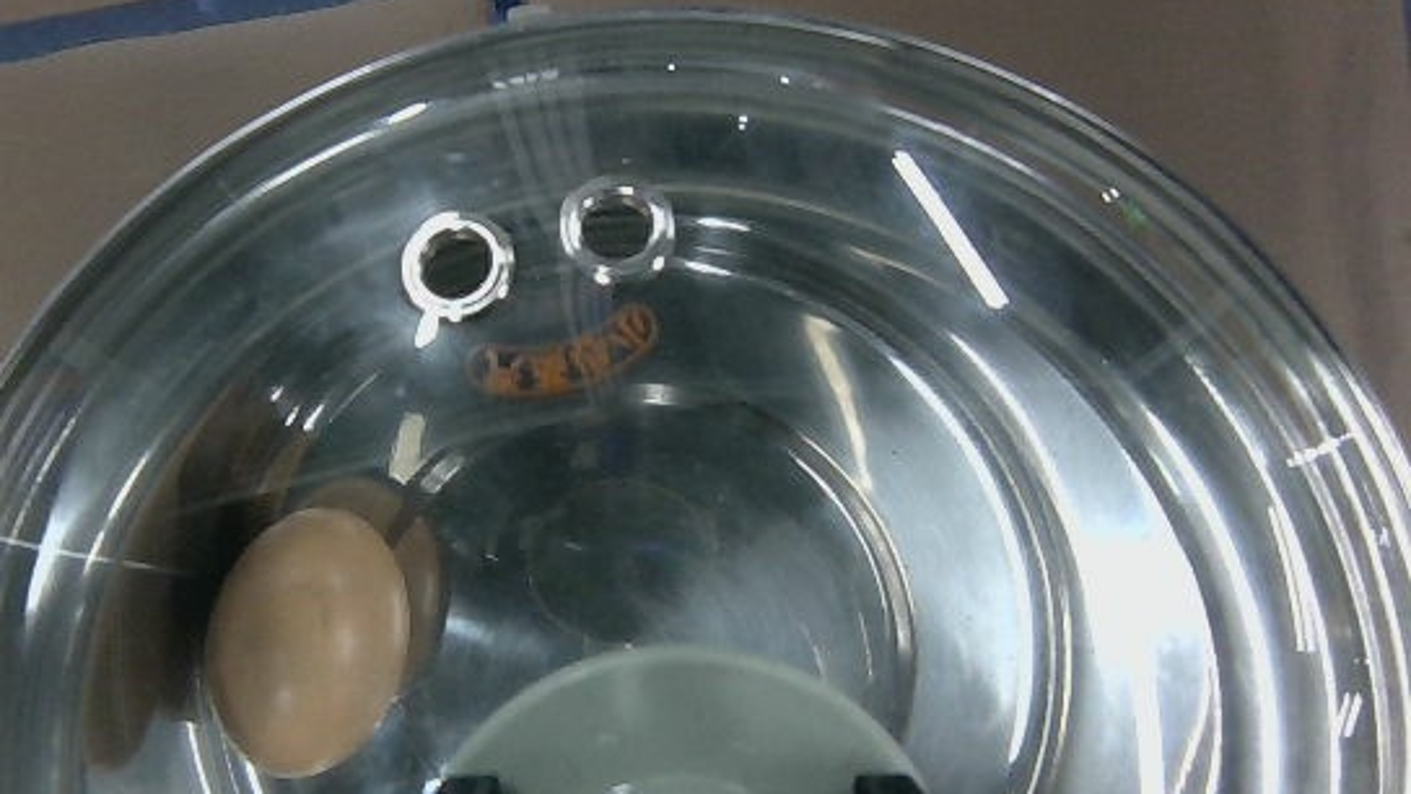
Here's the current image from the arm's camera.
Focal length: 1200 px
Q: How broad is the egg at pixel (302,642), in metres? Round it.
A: 0.04
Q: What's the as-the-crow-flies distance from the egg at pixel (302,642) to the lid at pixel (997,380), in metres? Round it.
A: 0.15
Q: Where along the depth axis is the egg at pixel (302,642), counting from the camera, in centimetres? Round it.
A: 25
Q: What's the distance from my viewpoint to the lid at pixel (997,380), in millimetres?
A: 237
